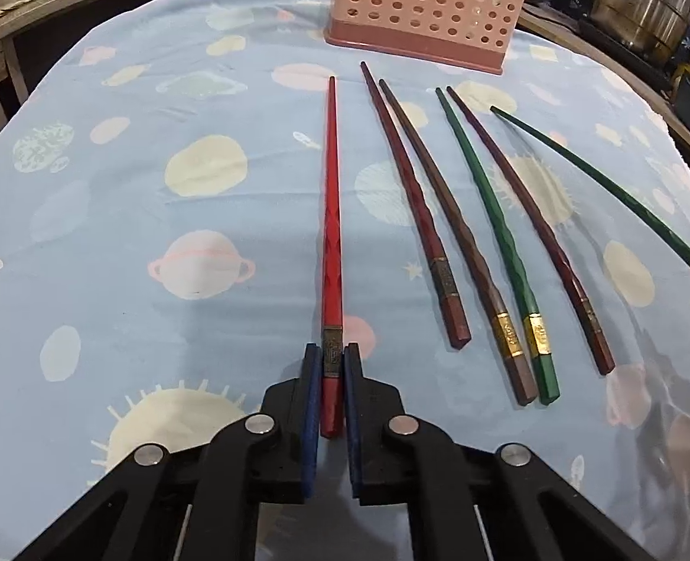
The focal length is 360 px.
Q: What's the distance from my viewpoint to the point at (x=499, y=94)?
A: It's about 27.0 cm away.
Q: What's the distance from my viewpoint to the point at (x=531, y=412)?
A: It's about 12.8 cm away.
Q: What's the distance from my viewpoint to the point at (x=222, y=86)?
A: It's about 21.8 cm away.
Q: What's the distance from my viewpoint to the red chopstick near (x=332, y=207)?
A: It's about 16.9 cm away.
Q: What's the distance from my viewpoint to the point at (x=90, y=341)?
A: It's about 11.5 cm away.
